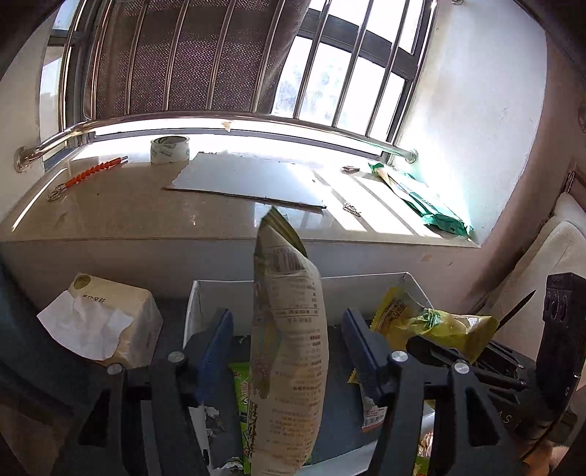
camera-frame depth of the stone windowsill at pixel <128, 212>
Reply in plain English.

About 26.6 cm from the camera.

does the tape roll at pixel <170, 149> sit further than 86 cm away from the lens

no

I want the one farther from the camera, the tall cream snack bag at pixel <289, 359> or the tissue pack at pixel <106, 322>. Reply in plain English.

Looks like the tissue pack.

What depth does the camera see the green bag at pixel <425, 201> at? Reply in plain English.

Depth: 49.3 cm.

